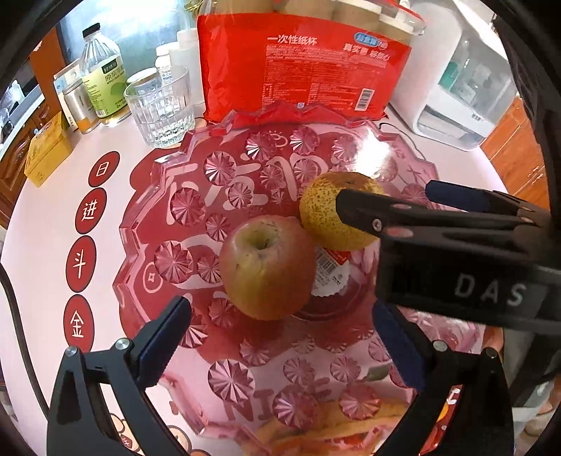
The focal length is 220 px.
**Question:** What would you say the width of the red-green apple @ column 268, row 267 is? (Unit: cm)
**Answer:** 6.2 cm

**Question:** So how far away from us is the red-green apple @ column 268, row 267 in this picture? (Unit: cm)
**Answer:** 11.9 cm

